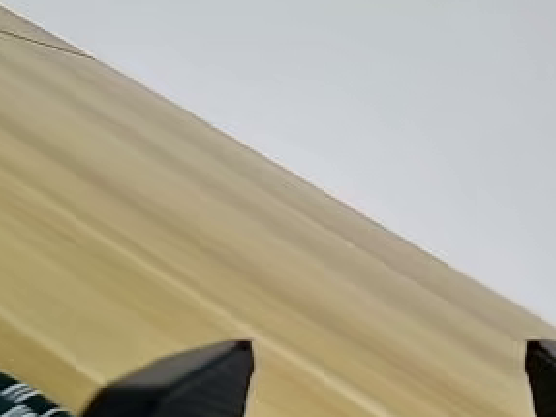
**Which is farther away in this picture, the spot at x=349, y=90 or the spot at x=165, y=225?**
The spot at x=349, y=90 is deeper.

**Figure out whether the spot at x=456, y=150 or the spot at x=86, y=63 is nearer the camera.**
The spot at x=456, y=150.

**What is the depth value of the spot at x=324, y=49 (mm)?**
Around 660 millimeters.

**The spot at x=359, y=41 is how far from the camera (mm)?**
About 645 millimeters from the camera.

**For this image, determine the depth of the spot at x=380, y=132. I need it in mm.**
It's roughly 654 millimeters from the lens.

**how far away is the spot at x=165, y=225 from the spot at x=324, y=49
I need it in mm.**
Somewhere around 314 millimeters.

**From the spot at x=349, y=90, how far is the spot at x=86, y=63 (mm)?**
About 304 millimeters apart.

